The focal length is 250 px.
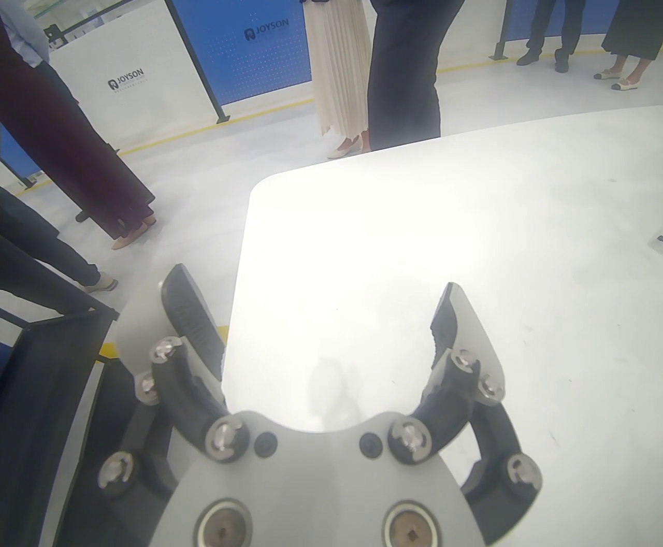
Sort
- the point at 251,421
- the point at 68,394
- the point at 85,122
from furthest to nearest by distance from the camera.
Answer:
1. the point at 85,122
2. the point at 68,394
3. the point at 251,421

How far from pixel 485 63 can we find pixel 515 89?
2.435ft

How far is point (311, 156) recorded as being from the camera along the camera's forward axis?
1771 mm

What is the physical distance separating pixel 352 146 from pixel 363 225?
1586 millimetres

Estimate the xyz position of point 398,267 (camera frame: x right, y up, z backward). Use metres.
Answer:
(0.091, 0.007, -0.295)

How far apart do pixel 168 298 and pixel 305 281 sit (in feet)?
0.725

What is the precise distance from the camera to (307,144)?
188.8 cm

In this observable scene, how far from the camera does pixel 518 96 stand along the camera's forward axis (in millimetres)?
1809

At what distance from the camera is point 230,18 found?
1.970 meters

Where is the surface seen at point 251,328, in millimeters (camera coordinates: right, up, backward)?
(-82, -64, -289)

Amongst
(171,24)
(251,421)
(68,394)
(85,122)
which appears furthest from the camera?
(171,24)

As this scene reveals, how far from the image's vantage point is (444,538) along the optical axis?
0.145 feet

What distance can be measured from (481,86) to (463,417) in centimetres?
287.9

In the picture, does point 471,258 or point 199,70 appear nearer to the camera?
point 471,258

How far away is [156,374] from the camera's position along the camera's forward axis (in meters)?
0.074

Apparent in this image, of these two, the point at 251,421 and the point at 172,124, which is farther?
the point at 172,124

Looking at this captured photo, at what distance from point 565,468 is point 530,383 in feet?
0.209

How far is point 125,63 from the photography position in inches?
85.02

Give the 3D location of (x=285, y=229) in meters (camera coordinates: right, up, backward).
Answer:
(-0.054, 0.067, -0.373)

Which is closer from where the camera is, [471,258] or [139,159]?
[471,258]

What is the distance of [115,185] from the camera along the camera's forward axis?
129.9 centimetres

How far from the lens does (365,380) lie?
0.752ft

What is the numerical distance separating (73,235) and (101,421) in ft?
5.925
